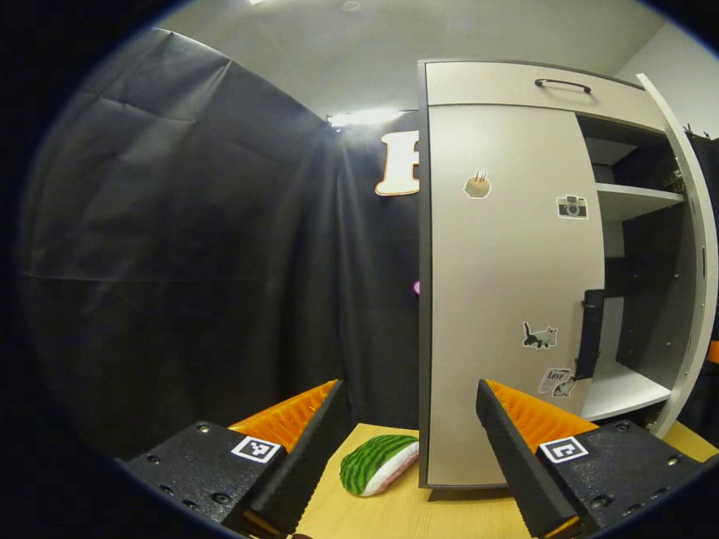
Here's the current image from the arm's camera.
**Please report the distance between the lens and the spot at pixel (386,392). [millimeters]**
964 mm

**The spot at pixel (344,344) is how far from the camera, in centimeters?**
100.8 cm

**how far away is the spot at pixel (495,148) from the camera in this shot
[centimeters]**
30.8 cm

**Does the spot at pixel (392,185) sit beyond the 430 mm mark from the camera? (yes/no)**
yes

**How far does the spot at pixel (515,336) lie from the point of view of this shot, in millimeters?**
301 mm

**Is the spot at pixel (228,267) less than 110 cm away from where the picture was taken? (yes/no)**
yes

